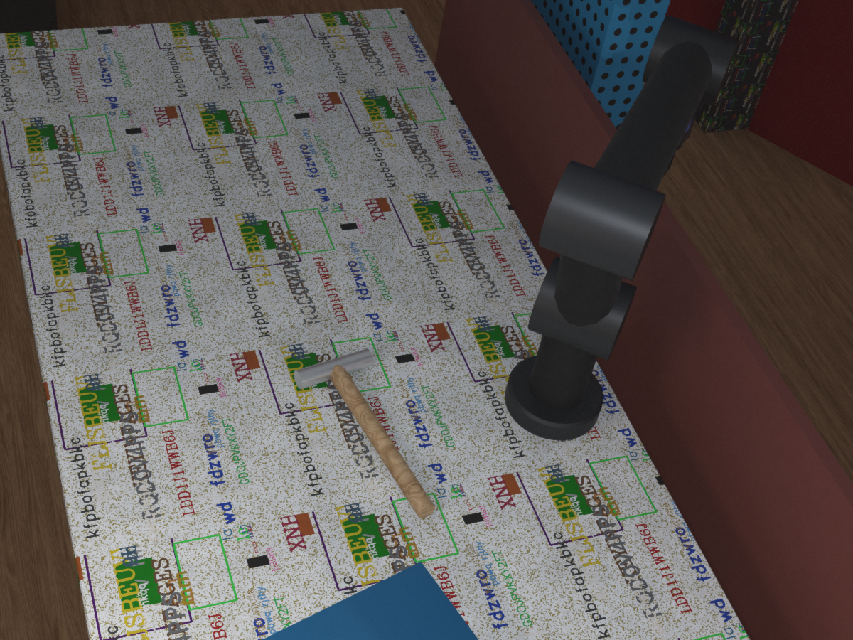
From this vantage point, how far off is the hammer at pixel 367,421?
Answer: roughly 174 cm
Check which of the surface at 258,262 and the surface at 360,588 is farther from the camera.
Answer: the surface at 258,262
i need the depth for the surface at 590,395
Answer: roughly 181 cm
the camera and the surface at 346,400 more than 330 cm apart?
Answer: no
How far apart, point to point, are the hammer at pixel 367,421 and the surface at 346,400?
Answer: roughly 5 cm
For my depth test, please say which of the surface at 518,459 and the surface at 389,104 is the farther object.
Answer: the surface at 389,104
